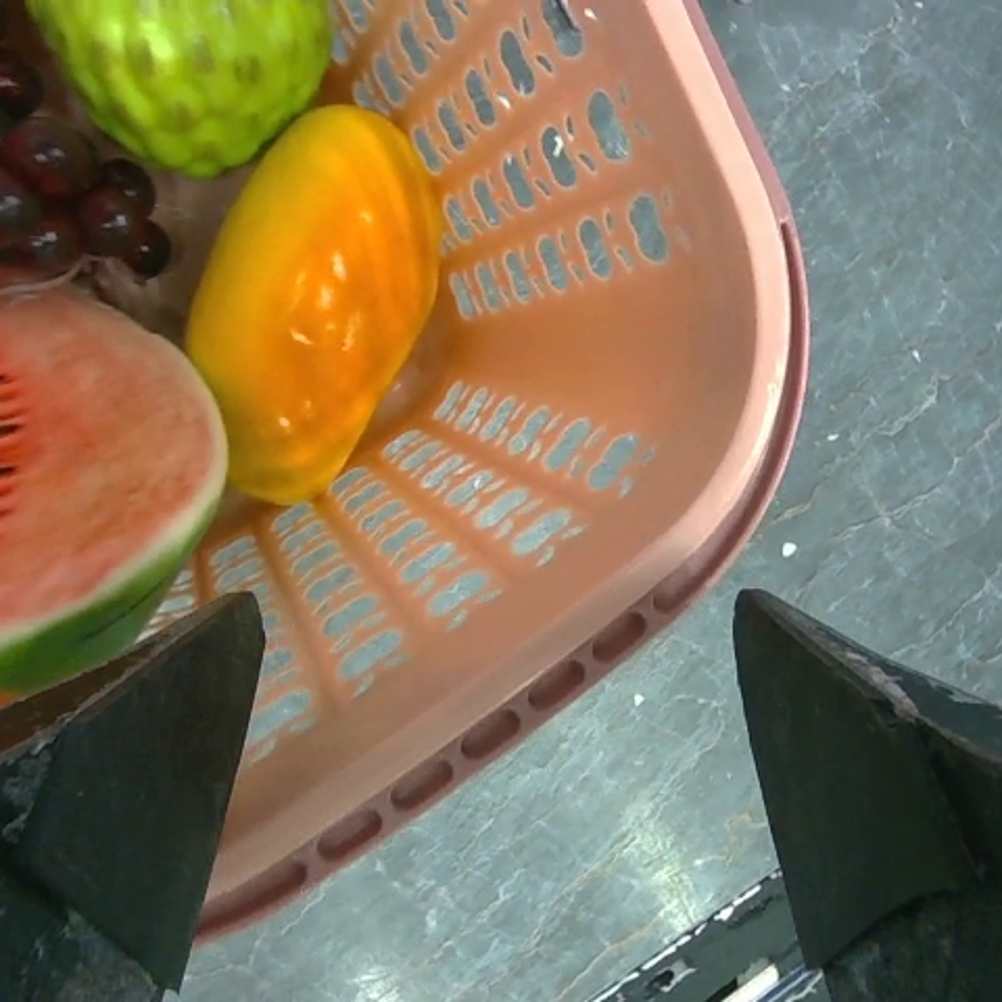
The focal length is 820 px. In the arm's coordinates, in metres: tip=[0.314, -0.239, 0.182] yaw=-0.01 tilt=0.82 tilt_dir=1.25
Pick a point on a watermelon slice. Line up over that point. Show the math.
Watermelon slice: pixel (44, 447)
Where the gripper would land: (433, 561)
Offset right in the image ~ -0.084 m
Offset up in the image ~ 0.028 m
Image right, in the arm's axes = (cos(yaw), sin(yaw)) = (cos(-0.01), sin(-0.01)) = (1.000, -0.010)
Image up, in the arm's axes = (-sin(yaw), cos(yaw)) = (0.010, 1.000)
Move = offset right * image right + offset up * image up = -0.084 * (1.000, -0.010) + 0.028 * (0.010, 1.000) = (-0.084, 0.029) m
Target = tip + move = (0.314, -0.239) + (-0.084, 0.029) = (0.230, -0.210) m
Length of the move = sqrt((-0.084)**2 + 0.029**2) = 0.089 m
Lined up to begin with (within 0.02 m)? 0.089 >= 0.02, so no
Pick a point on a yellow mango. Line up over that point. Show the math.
Yellow mango: pixel (318, 282)
Where the gripper would land: (433, 561)
Offset right in the image ~ -0.021 m
Offset up in the image ~ 0.070 m
Image right, in the arm's axes = (cos(yaw), sin(yaw)) = (cos(-0.01), sin(-0.01)) = (1.000, -0.010)
Image up, in the arm's axes = (-sin(yaw), cos(yaw)) = (0.010, 1.000)
Move = offset right * image right + offset up * image up = -0.021 * (1.000, -0.010) + 0.070 * (0.010, 1.000) = (-0.020, 0.070) m
Target = tip + move = (0.314, -0.239) + (-0.020, 0.070) = (0.294, -0.169) m
Length of the move = sqrt((-0.020)**2 + 0.070**2) = 0.073 m
Lined up to begin with (within 0.02 m)? 0.073 >= 0.02, so no
